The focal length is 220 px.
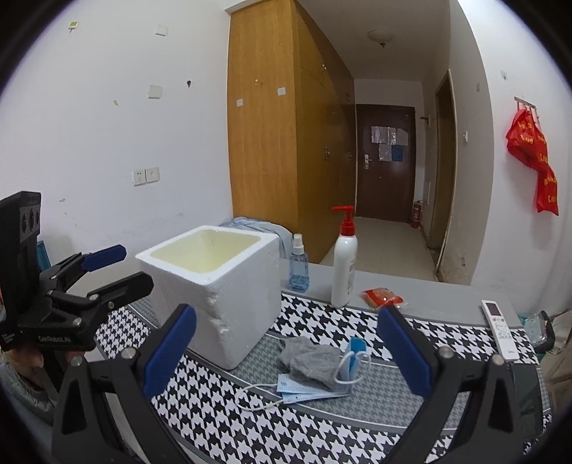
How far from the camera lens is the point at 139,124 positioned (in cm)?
89.1

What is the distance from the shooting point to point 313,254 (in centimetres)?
200.2

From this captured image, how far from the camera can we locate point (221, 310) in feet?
0.80

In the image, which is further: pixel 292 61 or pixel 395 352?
pixel 292 61

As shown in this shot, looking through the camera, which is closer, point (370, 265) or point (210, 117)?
point (210, 117)

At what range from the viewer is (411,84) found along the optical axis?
2515mm

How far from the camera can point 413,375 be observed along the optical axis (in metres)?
0.06

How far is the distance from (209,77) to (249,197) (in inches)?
40.96

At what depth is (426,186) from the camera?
281.7 centimetres

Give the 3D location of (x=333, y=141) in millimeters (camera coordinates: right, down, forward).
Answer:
(503, -1089, 2126)

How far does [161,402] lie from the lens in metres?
0.21

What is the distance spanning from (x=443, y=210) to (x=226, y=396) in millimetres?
2862

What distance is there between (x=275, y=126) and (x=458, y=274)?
1.72 m

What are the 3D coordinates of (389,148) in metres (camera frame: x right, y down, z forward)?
(1.735, -1.594, 3.161)

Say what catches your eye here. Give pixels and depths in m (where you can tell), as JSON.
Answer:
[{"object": "box", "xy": [232, 296], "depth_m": 0.263}, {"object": "white pump bottle", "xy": [344, 271], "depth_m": 0.389}, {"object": "small blue spray bottle", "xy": [299, 268], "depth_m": 0.469}, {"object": "white remote", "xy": [499, 323]}, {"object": "sock", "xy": [311, 361], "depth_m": 0.270}, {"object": "red snack packet", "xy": [383, 296], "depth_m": 0.402}]

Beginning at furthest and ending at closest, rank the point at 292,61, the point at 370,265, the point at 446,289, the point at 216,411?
the point at 370,265 → the point at 292,61 → the point at 446,289 → the point at 216,411

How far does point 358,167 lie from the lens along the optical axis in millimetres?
3522

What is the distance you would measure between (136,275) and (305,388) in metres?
0.24
